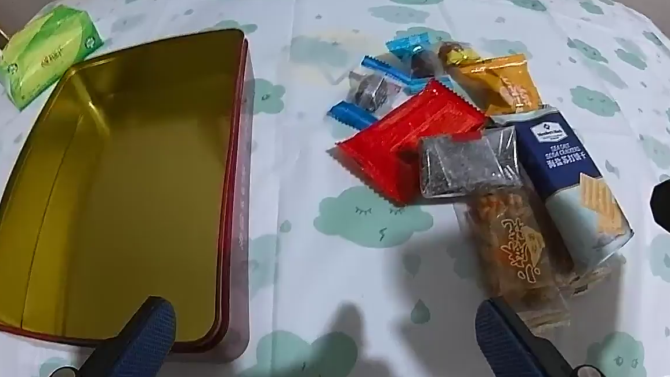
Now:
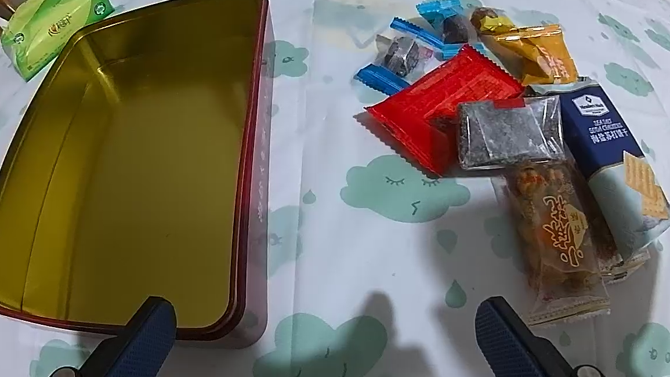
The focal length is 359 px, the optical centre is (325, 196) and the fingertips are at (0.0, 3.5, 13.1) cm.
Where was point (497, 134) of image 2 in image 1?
[455, 165]
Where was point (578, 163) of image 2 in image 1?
[535, 187]
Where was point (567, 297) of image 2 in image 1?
[526, 311]
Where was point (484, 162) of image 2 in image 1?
[444, 191]
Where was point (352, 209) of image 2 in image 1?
[324, 236]
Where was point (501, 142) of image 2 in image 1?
[459, 172]
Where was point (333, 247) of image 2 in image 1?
[308, 271]
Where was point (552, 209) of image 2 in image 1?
[510, 231]
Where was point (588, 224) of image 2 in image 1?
[545, 243]
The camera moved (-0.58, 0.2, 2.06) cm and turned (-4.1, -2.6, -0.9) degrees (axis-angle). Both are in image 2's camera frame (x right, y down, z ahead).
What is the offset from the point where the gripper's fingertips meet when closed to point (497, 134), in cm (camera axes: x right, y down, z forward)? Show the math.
Same point in image 1: (455, 165)
Lens distortion: too large to triangulate
Depth ~ 17.0 cm
Right of the camera ~ 9.0 cm
Down from the camera ~ -3.2 cm
Offset = (right, down, depth) - fingertips = (9.0, -3.2, 17.0) - (0.0, 3.5, 13.1) = (9.0, -6.7, 3.9) cm
Between the fingers? no
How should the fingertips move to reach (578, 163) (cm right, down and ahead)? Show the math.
Same point in image 1: (535, 187)
Lens distortion: too large to triangulate
Depth ~ 17.0 cm
Right of the camera ~ 14.7 cm
Down from the camera ~ -1.9 cm
Offset = (right, down, depth) - fingertips = (14.7, -1.9, 17.0) - (0.0, 3.5, 13.1) = (14.7, -5.4, 3.9) cm
Between the fingers? no
